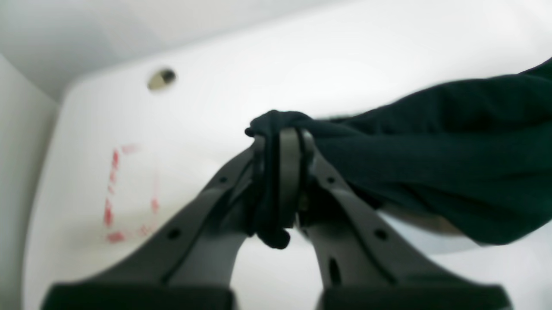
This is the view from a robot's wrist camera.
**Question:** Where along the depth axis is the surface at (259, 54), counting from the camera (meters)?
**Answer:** 0.462 meters.

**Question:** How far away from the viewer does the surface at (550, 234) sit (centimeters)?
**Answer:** 22.9 centimeters.

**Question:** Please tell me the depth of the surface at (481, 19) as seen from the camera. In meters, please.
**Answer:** 0.371 meters.

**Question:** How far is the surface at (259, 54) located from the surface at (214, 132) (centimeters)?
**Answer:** 19.0 centimeters.

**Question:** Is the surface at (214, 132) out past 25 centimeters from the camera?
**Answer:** Yes.

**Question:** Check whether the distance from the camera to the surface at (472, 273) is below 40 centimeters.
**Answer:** Yes.

